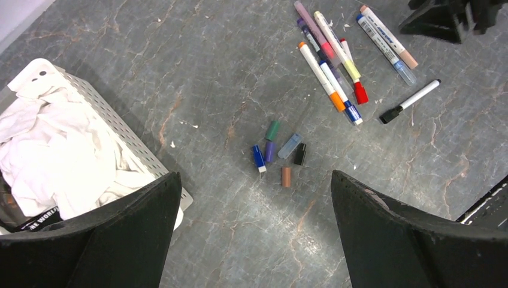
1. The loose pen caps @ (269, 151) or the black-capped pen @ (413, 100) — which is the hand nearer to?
The loose pen caps
